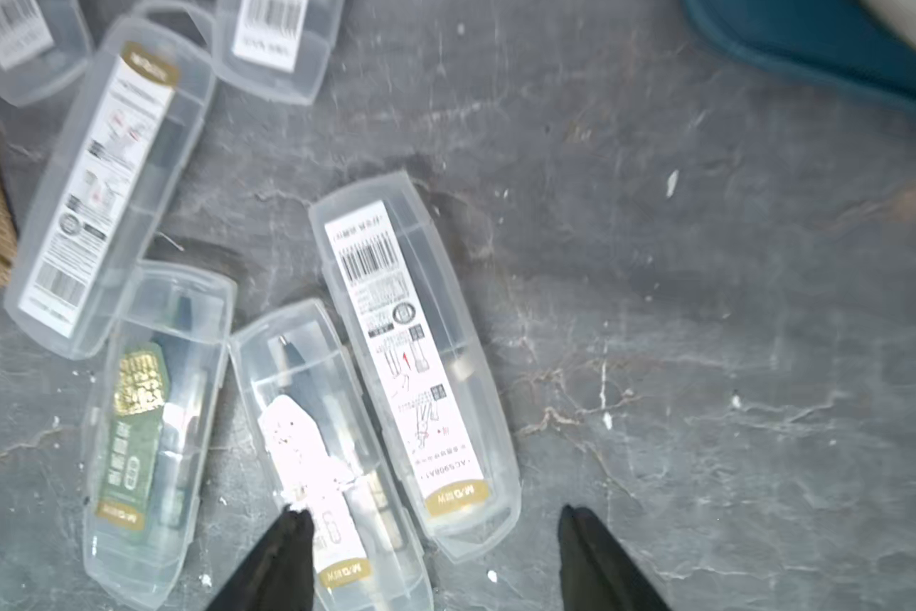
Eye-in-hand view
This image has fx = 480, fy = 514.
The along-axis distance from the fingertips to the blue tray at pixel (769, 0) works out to 13 centimetres.
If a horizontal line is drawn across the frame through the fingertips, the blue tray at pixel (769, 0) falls above it.
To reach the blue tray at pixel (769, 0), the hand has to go right.
